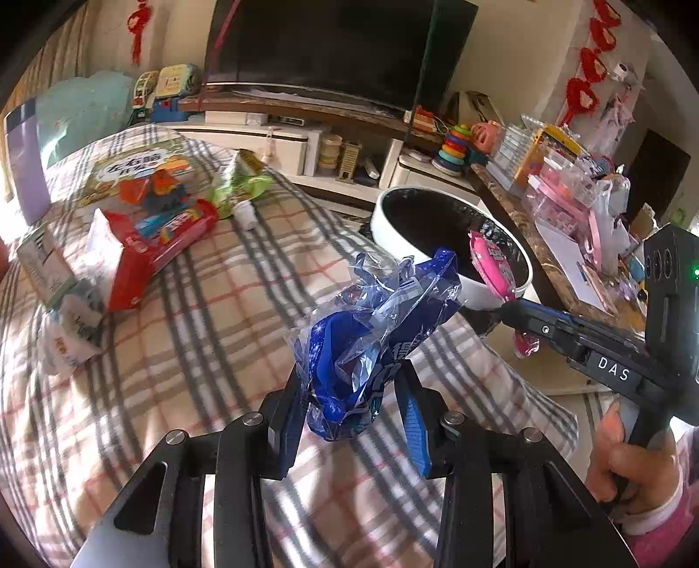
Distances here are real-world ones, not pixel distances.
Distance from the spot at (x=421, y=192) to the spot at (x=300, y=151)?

about 88.7 centimetres

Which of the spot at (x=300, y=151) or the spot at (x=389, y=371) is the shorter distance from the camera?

the spot at (x=389, y=371)

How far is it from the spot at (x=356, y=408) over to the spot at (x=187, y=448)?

about 5.7 centimetres

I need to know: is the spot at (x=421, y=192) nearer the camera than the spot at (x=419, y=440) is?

no

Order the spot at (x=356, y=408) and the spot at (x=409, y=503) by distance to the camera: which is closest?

the spot at (x=356, y=408)

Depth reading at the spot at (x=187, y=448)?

about 6.0 centimetres

